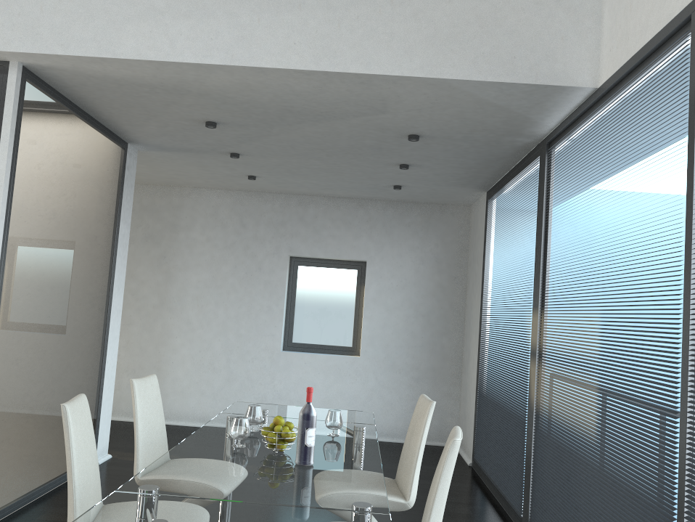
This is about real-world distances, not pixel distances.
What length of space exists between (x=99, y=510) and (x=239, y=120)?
10.4ft

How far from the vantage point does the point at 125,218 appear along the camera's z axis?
5.55 meters

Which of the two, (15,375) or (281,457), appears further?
(15,375)

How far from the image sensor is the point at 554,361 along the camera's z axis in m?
3.93

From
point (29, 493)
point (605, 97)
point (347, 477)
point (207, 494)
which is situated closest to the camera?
point (207, 494)

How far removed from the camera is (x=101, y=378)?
528 cm

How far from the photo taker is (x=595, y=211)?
11.4ft

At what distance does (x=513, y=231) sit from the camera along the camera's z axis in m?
5.28

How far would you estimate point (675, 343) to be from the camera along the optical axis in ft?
8.06

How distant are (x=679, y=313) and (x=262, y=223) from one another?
5.47m

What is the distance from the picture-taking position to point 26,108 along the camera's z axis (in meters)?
3.84

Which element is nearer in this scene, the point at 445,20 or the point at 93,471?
the point at 93,471

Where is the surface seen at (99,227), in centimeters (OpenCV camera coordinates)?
(-195, -26, 503)

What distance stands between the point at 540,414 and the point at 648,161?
191cm

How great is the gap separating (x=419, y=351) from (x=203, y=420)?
8.38 ft

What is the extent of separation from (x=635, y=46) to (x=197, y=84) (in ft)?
7.93

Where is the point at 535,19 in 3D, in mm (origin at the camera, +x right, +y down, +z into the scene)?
(1030, -1318, 3527)

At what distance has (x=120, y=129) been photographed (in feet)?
16.6

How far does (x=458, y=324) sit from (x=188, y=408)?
10.5 ft

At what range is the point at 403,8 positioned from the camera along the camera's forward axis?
11.6ft

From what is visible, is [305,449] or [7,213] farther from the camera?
[7,213]

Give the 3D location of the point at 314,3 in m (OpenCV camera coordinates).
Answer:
(-0.18, -1.42, 3.55)

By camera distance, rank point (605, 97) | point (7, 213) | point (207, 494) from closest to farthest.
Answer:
point (207, 494)
point (605, 97)
point (7, 213)
